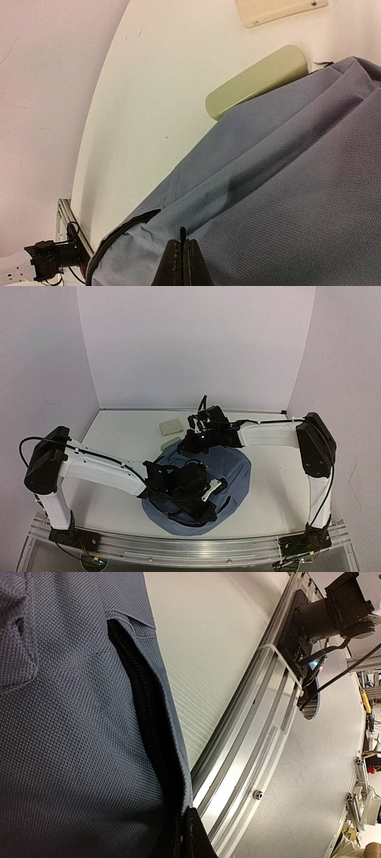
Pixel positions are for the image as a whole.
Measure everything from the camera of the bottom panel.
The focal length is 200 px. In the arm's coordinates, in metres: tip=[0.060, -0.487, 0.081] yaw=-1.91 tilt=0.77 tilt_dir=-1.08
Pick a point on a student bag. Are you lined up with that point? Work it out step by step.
Student bag: pixel (71, 721)
Where the gripper would land if lowered vertically: (139, 783)
Gap right in the image ≈ -0.052 m
Gap up in the image ≈ 0.046 m
Image right, in the arm's axes = (cos(yaw), sin(yaw)) = (cos(-1.91), sin(-1.91)) = (-0.333, -0.943)
Image up, in the arm's axes = (-sin(yaw), cos(yaw)) = (0.943, -0.333)
Move = gap right × image right + gap up × image up = -0.052 × (-0.333, -0.943) + 0.046 × (0.943, -0.333) = (0.061, 0.034) m
New position = tip + move = (0.060, -0.487) + (0.061, 0.034) = (0.121, -0.453) m
Length of the move = √(0.061² + 0.034²) = 0.070 m
Lined up (within 0.02 m)? 0.070 ≥ 0.02, so no
